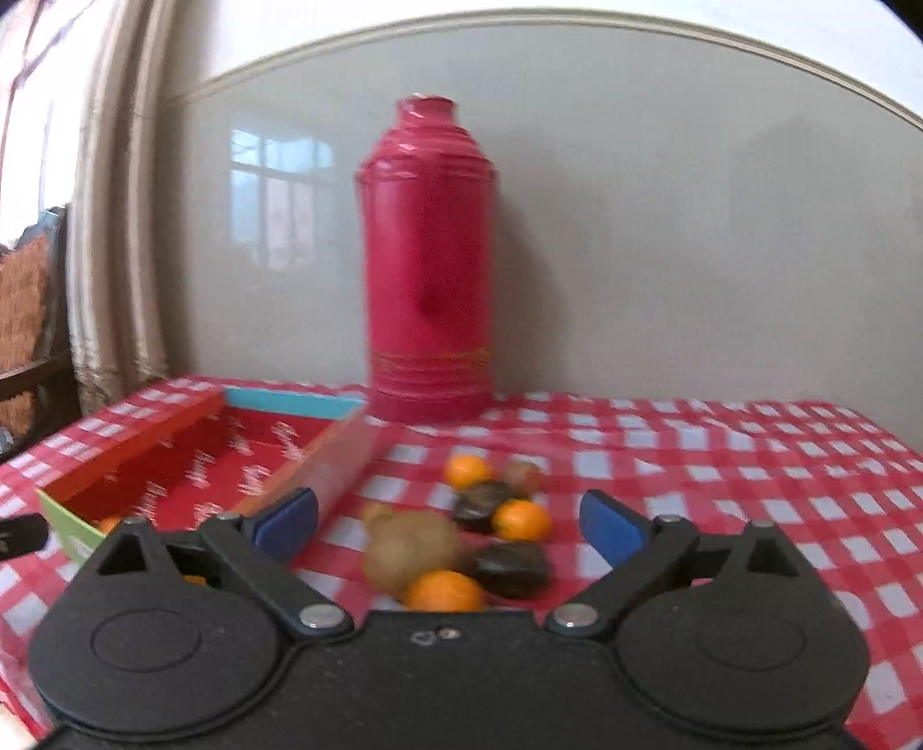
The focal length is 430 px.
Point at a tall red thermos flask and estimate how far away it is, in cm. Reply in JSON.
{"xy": [424, 183], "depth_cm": 35.0}
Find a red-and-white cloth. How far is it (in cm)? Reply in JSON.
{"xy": [706, 454], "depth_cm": 36.8}
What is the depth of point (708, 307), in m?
0.499
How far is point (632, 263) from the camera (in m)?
0.509
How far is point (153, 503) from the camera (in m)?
0.289
